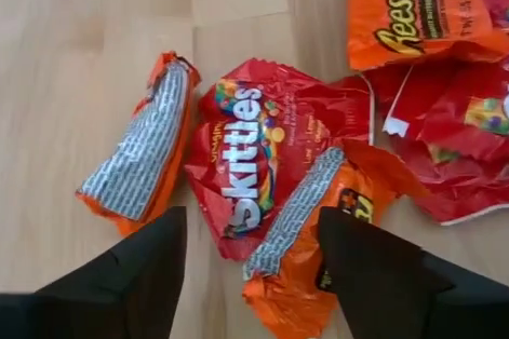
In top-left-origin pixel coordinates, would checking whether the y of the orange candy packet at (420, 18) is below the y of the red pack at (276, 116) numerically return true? yes
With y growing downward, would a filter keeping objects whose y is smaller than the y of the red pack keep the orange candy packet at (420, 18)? yes
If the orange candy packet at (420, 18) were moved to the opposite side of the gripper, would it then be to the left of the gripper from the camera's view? yes
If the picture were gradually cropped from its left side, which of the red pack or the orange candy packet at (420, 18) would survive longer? the orange candy packet
